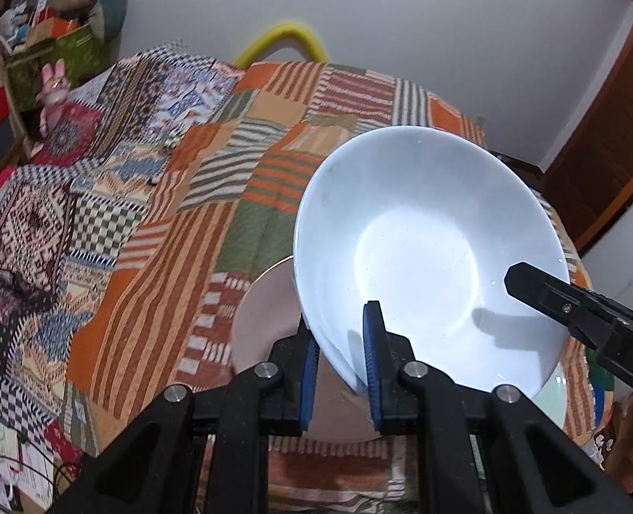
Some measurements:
Is point <473, 288> out past 300 mm from the camera?
Answer:
nope
Going by depth from the camera, is point <462, 380> the nearer one relative to point <489, 90>?
Answer:
yep
Where along the depth axis is point <552, 28>, counting from the camera?
Answer:
1000 mm
What's the camera's distance to point <207, 301>?
Answer:
288 mm
